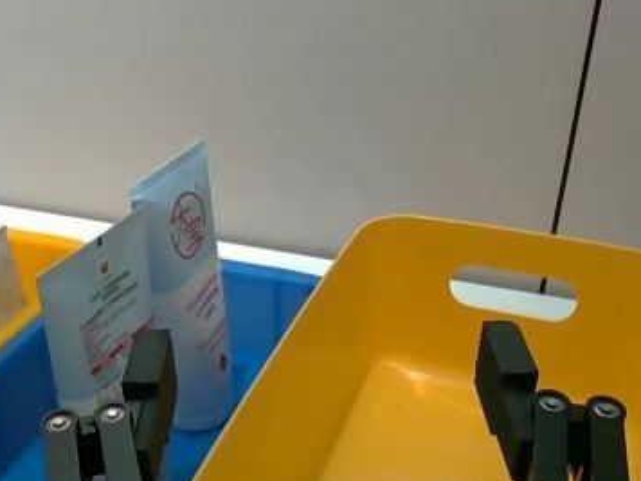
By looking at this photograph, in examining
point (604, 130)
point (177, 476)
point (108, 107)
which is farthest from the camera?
point (108, 107)

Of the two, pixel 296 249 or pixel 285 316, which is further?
pixel 296 249

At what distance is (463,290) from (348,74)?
7.84 inches

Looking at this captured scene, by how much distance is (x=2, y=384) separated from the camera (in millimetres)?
401

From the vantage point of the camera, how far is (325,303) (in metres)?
0.387

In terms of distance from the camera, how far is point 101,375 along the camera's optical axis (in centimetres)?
32.7

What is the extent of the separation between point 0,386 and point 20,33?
1.193ft

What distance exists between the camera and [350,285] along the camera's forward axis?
1.426 ft

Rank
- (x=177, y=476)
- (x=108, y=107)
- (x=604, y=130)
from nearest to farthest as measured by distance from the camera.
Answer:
1. (x=177, y=476)
2. (x=604, y=130)
3. (x=108, y=107)

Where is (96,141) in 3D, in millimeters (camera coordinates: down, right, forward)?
(-92, -209, 656)

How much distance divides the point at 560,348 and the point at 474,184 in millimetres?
153

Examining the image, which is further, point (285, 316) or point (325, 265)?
point (325, 265)

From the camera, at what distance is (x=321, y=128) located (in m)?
0.571

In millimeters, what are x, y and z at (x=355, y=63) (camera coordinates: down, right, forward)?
(-132, 26, 536)

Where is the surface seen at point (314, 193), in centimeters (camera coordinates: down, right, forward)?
(-3.9, -0.6, 60.2)

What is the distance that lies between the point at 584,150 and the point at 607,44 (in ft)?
0.255

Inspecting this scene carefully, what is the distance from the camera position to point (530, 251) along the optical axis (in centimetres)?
43.2

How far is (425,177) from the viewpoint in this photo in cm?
56.3

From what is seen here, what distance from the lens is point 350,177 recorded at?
58.4cm

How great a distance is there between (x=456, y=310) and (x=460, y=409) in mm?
67

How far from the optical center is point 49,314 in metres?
0.289

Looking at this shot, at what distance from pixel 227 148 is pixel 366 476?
310mm

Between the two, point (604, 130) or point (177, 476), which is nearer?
point (177, 476)
